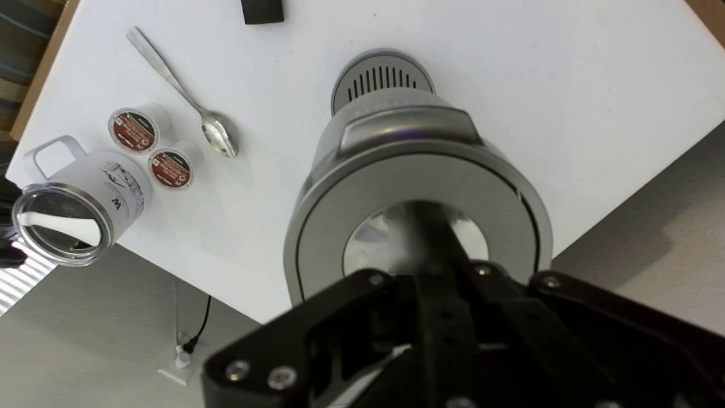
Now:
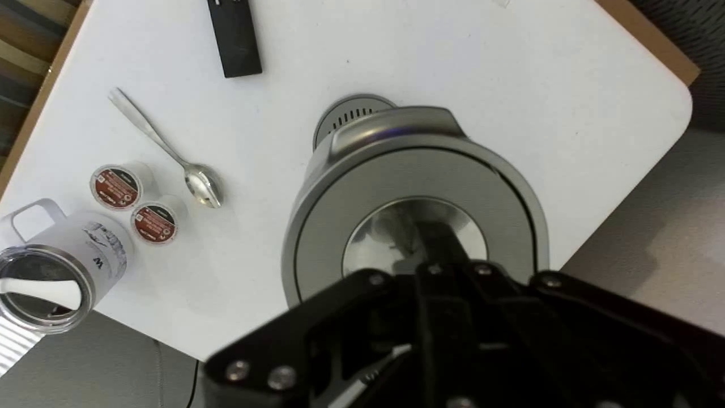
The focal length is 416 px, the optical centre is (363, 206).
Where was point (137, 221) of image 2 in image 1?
[154, 165]
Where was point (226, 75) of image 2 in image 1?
[247, 21]
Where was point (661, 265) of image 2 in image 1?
[675, 248]
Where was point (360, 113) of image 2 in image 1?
[382, 72]
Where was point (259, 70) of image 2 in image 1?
[281, 18]
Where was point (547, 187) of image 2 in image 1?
[569, 163]
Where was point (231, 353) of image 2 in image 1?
on the gripper
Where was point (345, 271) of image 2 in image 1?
[346, 266]
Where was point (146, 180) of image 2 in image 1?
[164, 125]
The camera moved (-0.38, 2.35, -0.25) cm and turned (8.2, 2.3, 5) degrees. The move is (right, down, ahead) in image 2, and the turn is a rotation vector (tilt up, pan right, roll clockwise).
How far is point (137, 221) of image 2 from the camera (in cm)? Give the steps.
In image 1: (154, 165)
Lens distortion: small
With the camera's turn undone = (154, 165) rotated by (-8.2, -2.3, -5) degrees = (133, 244)
Parallax in y = 244 − 221 = 23 px
Pixels from centre = 244 − 206 = 38 px
Depth = (focal length × move down − pixels from centre × move ahead) / parallax = (416 × 2.35 − 38 × (-0.25)) / 23 = (977.6 − (-9.5)) / 23 = 987.1 / 23 = 42.9 cm
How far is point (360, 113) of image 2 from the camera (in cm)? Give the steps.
In image 1: (382, 72)
Lens distortion: small
With the camera's turn undone = (382, 72) rotated by (-8.2, -2.3, -5) degrees = (356, 135)
Parallax in y = 135 − 113 = 22 px
Pixels from centre = 135 − 206 = -71 px
Depth = (focal length × move down − pixels from centre × move ahead) / parallax = (416 × 2.35 − (-71) × (-0.25)) / 22 = (977.6 − 17.75) / 22 = 959.85 / 22 = 43.6 cm
